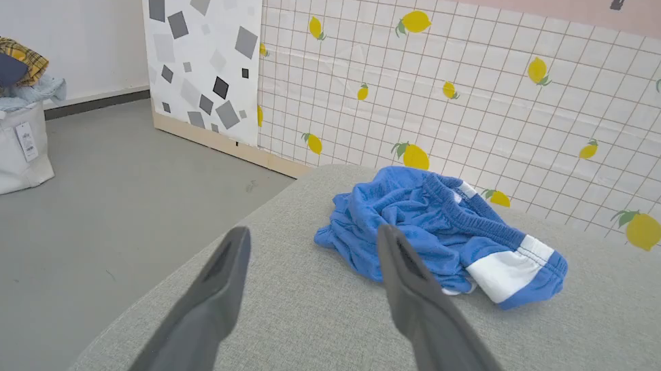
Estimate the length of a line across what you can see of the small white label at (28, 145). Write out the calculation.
Physical size ≈ 10.6 cm
Endpoints: (21, 124), (33, 159)
Apparent size = √((33 − 21)² + (159 − 124)²) = 37 px
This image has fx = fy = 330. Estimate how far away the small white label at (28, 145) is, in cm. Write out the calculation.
Depth = focal length × physical size ÷ apparent size = 330 × 10.6 ÷ 37 = 94.5 cm
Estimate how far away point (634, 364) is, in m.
0.244
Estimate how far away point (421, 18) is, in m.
0.826
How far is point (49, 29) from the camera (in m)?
1.352
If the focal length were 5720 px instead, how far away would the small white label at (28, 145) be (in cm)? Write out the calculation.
Depth = focal length × physical size ÷ apparent size = 5720 × 10.6 ÷ 37 = 1638.7 cm
